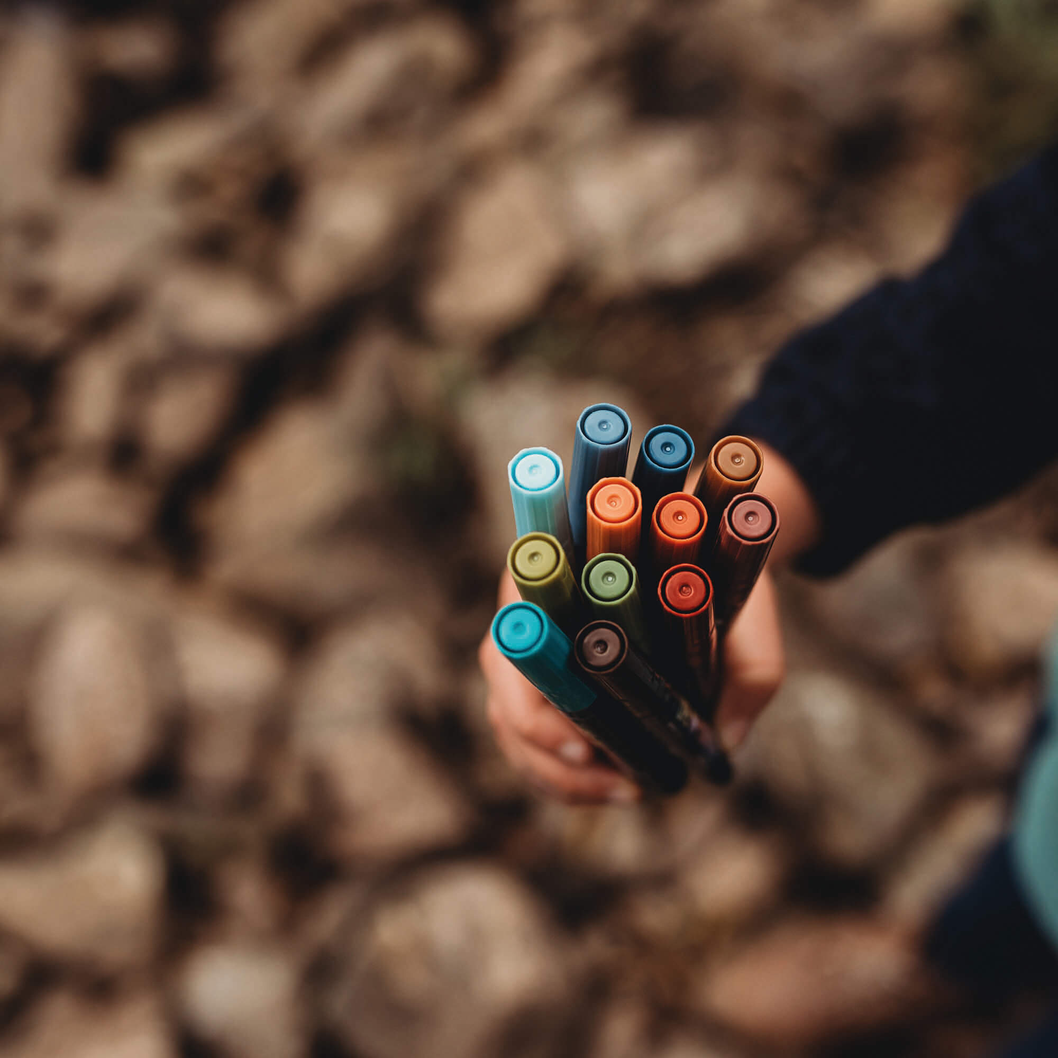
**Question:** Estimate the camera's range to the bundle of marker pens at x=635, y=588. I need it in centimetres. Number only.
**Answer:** 21.3

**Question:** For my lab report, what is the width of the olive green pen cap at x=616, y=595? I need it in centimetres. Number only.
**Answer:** 1.0

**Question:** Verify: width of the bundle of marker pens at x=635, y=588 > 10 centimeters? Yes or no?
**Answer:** no

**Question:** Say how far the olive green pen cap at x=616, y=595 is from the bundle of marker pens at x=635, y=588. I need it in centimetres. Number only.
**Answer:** 0.4

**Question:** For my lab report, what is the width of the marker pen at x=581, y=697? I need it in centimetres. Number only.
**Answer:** 0.8

